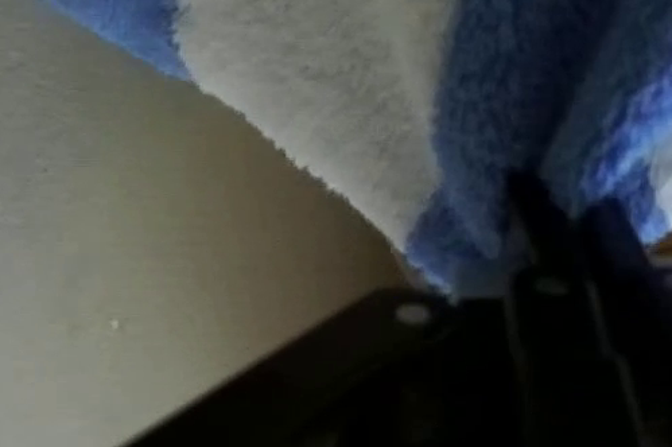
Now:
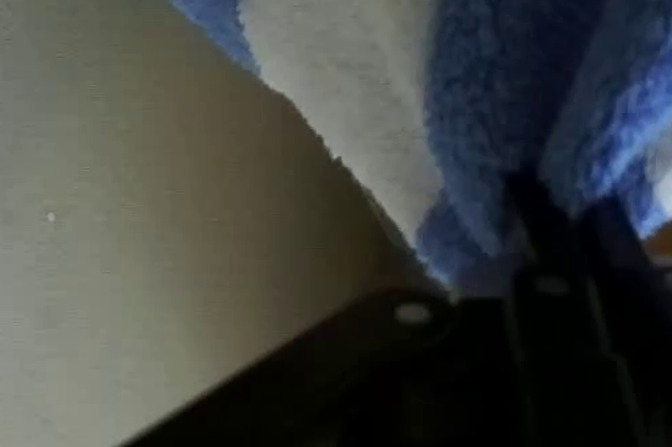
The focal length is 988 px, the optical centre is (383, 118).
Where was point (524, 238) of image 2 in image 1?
on the gripper
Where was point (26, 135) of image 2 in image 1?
[91, 247]
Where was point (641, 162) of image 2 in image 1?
moved
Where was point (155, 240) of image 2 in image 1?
[209, 343]
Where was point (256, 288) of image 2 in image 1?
hidden
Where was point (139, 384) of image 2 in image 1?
out of view
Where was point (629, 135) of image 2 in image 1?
moved
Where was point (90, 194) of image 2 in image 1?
[150, 301]
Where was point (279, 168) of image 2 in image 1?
[327, 265]
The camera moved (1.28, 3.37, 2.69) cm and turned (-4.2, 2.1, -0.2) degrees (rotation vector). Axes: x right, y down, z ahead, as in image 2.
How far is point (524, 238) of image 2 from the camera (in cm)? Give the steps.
In image 1: it moves with the camera, so can't triangulate
Depth by eye ≈ 14.7 cm
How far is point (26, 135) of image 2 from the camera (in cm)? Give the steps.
In image 1: (91, 247)
Lens distortion: small
Corrected for the turn = (91, 247) rotated by (4.2, -2.1, 0.2) degrees = (53, 174)
Parallax in y = 174 - 135 = 39 px
Pixels from centre = 174 - 118 = 56 px
Depth = (focal length × move down - pixels from centre × move ahead) / parallax = (988 × 3.37 - 56 × 2.69) / 39 = (3329.56 - 150.64) / 39 = 3178.92 / 39 = 81.5 cm
